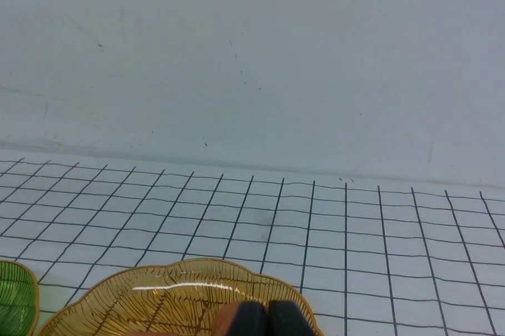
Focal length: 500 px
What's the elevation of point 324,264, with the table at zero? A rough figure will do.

~0cm

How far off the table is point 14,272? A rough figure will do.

~3cm

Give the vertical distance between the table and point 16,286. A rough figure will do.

~2cm

